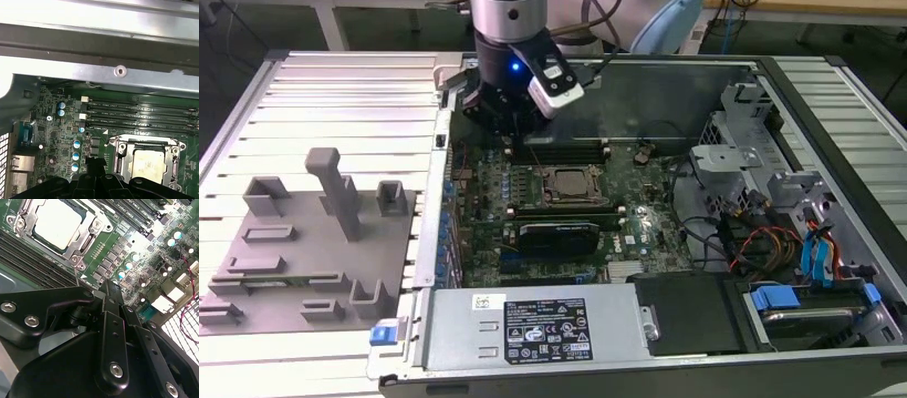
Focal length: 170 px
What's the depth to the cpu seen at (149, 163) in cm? Roughly 22.0 cm
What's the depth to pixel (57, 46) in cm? Roughly 6.5 cm
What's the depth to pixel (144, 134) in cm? Roughly 22.6 cm
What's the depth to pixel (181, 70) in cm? Roughly 7.2 cm
